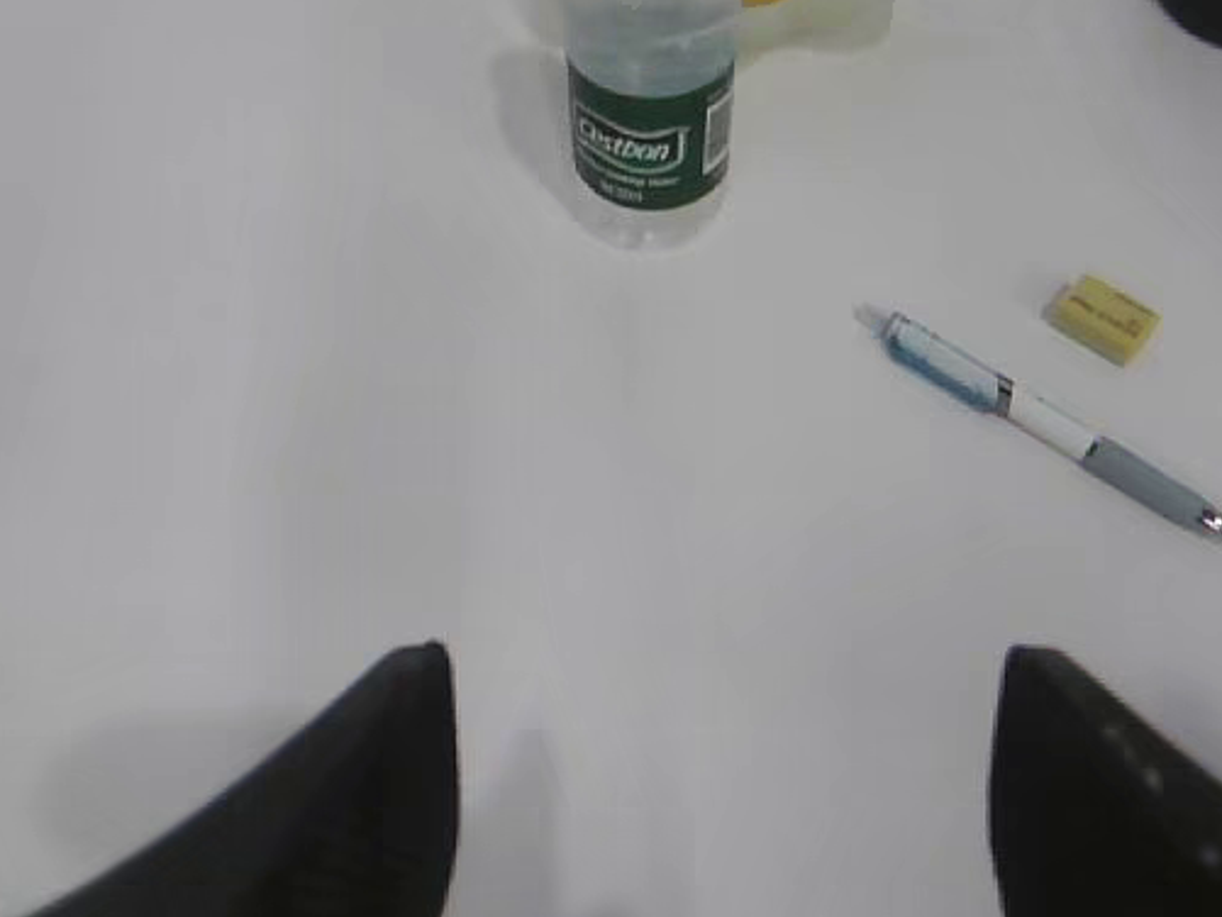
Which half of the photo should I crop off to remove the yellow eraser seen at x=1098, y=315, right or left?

Right

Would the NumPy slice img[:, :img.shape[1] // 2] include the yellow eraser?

No

